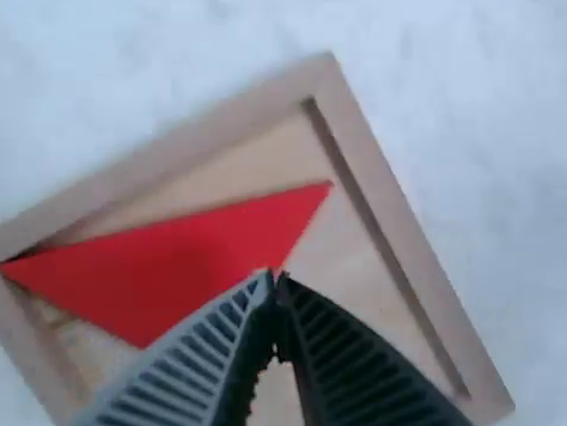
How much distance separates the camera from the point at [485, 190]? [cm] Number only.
15.3
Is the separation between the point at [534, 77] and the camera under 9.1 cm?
no
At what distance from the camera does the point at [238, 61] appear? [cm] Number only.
15.0
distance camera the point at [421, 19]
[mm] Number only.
146
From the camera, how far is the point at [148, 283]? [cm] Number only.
16.0
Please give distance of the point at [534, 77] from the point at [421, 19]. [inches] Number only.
1.4
